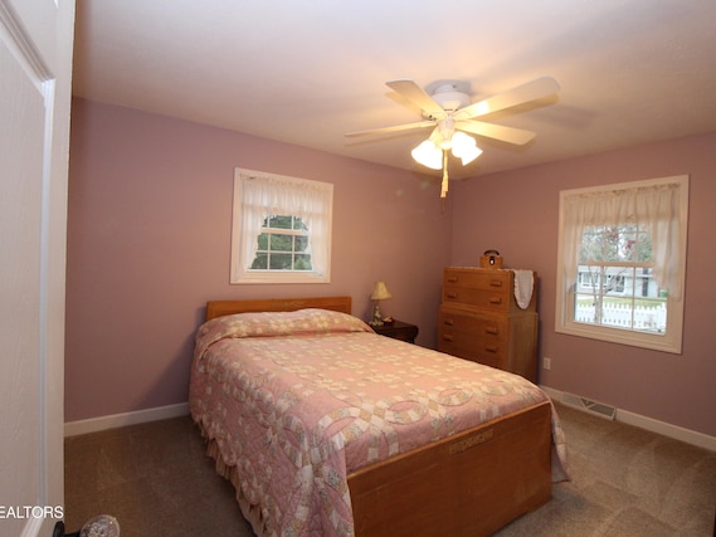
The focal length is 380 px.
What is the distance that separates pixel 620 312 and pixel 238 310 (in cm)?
346

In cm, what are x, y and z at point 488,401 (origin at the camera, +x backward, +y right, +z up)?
(-191, 65, -67)

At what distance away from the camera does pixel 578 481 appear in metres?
2.42

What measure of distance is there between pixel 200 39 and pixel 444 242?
3606mm

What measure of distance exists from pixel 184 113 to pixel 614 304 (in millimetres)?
4085

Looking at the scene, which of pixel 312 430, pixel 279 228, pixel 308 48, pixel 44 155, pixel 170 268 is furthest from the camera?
pixel 279 228

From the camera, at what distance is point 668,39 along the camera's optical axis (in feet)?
5.90

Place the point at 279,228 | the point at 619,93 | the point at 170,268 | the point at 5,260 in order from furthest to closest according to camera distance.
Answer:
1. the point at 279,228
2. the point at 170,268
3. the point at 619,93
4. the point at 5,260

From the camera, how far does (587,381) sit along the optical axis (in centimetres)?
363

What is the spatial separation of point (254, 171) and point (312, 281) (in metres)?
1.17

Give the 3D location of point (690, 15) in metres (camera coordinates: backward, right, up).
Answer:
(-1.63, 1.41, 1.07)

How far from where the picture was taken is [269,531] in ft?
5.30

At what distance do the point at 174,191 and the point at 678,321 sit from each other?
4.22 metres

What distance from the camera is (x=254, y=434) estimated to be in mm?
1900

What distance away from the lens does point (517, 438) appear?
1956mm

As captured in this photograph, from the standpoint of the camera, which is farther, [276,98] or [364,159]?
[364,159]

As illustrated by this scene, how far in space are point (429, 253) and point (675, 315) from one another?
7.82 feet

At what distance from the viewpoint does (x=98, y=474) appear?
2258 mm

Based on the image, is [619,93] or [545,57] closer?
[545,57]

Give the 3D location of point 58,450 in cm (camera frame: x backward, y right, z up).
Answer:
(-70, -55, -34)

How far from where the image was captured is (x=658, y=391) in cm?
319

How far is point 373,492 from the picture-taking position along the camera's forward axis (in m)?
1.45

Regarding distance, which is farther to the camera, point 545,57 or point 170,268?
point 170,268
